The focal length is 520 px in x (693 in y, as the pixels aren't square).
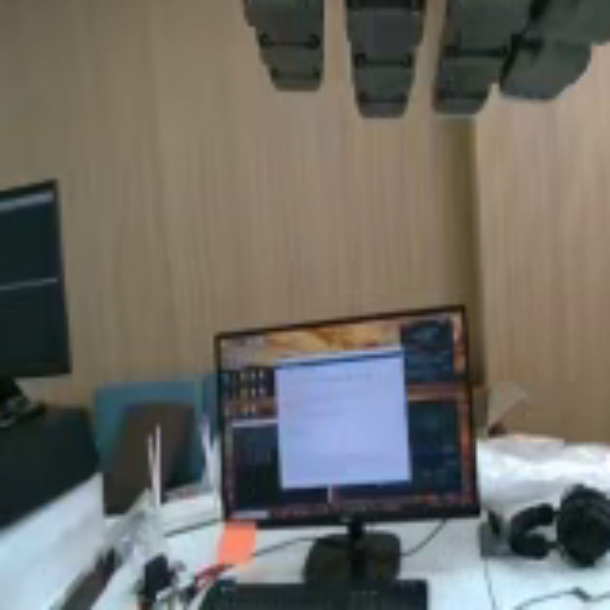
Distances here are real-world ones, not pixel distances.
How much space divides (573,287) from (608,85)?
723 mm

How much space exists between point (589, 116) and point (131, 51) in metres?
2.281

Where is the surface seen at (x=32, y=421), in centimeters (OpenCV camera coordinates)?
(-61.9, 20.1, 124.2)

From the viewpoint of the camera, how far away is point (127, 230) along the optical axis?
282.2cm

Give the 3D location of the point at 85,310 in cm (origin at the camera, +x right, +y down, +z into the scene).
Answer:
(-114.8, 2.4, 285.8)

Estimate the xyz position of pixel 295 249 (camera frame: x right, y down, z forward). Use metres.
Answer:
(-0.044, -0.214, 2.725)

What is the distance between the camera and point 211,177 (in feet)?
9.064

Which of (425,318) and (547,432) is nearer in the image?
(425,318)

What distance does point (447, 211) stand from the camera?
8.618ft

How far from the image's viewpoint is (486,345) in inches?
93.93

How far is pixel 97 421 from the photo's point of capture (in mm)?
2664

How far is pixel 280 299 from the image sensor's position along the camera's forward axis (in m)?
2.744

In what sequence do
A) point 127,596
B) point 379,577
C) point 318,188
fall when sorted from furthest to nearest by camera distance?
point 318,188
point 127,596
point 379,577

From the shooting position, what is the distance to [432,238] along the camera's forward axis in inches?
104.01

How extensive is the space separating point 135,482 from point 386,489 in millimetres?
1567

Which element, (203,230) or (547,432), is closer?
(547,432)

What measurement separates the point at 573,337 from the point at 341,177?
1.280m

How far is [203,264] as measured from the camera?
2782mm

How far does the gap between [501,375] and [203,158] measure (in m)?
1.700

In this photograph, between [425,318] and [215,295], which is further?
[215,295]

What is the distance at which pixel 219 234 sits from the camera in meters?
2.767

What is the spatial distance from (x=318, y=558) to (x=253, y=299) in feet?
5.708

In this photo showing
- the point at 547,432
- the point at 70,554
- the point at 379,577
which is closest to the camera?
the point at 379,577
